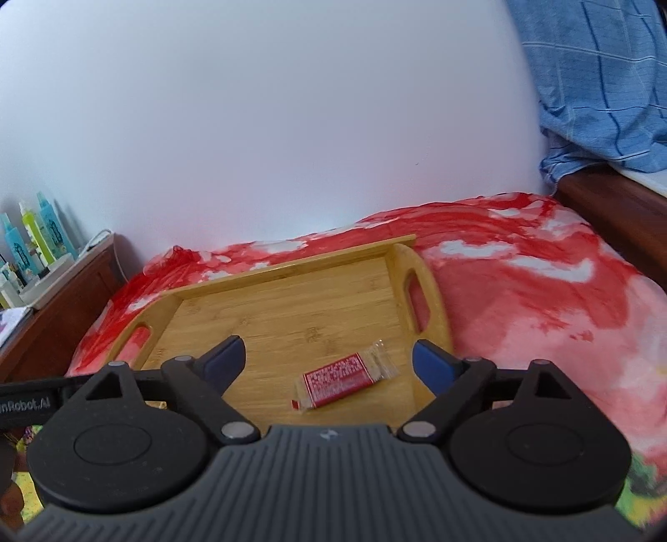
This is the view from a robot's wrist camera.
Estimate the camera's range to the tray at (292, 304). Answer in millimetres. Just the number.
346
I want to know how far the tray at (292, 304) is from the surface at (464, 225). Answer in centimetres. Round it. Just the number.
27
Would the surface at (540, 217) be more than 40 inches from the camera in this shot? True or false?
False
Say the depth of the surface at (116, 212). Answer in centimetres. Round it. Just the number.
62
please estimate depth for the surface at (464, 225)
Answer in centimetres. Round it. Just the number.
43
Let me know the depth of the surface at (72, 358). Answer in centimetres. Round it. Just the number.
43
